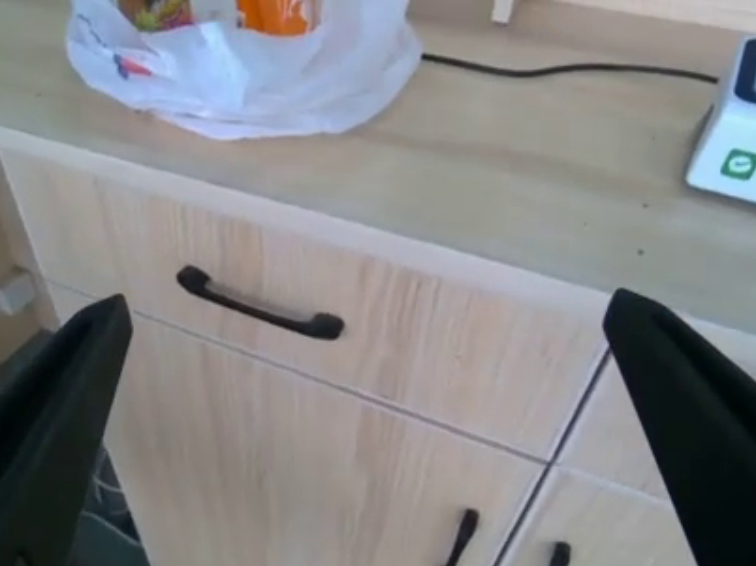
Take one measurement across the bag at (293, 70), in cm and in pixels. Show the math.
Real size: about 24.6 cm
Opposite edges: (76, 70), (414, 70)
Size in pixels = 414 - 76 = 338 px
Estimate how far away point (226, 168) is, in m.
0.401
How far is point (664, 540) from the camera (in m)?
0.447
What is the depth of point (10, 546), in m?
0.074
